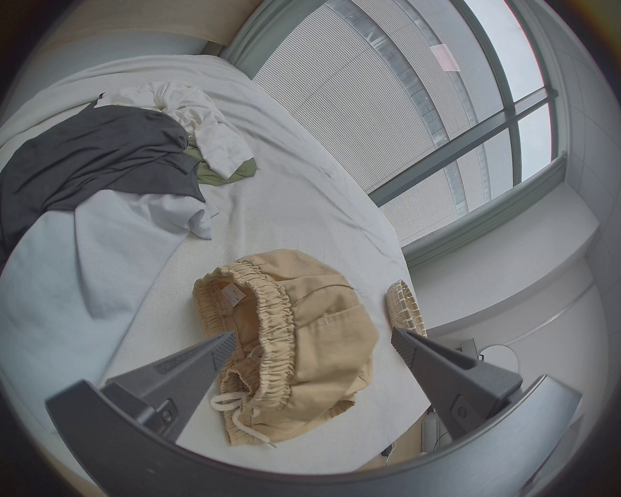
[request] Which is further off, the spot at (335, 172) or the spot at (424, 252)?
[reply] the spot at (424, 252)
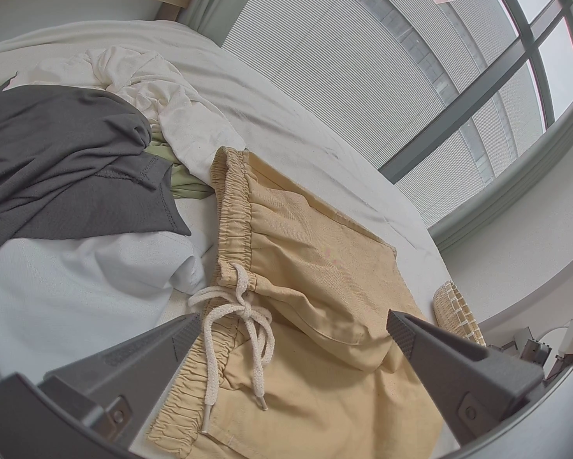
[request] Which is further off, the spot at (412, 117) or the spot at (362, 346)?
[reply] the spot at (412, 117)
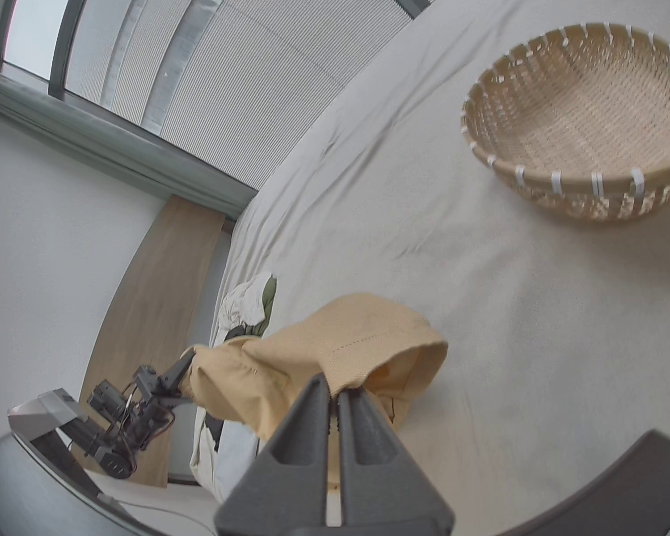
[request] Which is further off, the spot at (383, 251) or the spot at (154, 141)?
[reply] the spot at (154, 141)
